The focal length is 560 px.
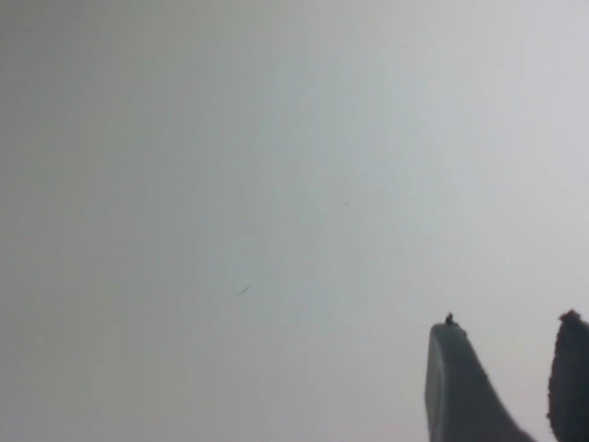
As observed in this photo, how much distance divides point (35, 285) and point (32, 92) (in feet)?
1.067

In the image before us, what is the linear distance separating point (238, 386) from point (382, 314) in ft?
0.769

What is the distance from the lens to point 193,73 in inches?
36.10

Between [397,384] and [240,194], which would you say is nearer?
[397,384]

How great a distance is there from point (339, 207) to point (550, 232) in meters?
0.308

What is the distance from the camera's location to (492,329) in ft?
2.598

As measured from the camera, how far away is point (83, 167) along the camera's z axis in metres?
0.897

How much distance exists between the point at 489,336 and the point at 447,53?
441 millimetres

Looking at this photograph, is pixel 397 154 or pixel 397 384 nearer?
pixel 397 384

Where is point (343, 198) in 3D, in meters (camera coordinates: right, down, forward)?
(0.076, -0.034, 0.852)

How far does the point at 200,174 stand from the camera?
2.880ft

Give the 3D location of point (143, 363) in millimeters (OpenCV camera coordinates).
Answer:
(-223, 212, 823)

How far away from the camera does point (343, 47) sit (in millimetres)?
908

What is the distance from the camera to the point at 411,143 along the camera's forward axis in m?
0.862

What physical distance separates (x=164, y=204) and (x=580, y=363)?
2.681 ft

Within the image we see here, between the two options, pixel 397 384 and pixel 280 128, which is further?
pixel 280 128

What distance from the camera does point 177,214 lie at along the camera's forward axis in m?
0.867

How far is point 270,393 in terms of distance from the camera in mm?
800

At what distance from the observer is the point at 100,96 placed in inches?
36.27

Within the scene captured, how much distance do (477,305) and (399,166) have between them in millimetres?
235

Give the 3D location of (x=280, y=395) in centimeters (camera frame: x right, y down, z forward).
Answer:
(-2.0, 25.2, 79.8)
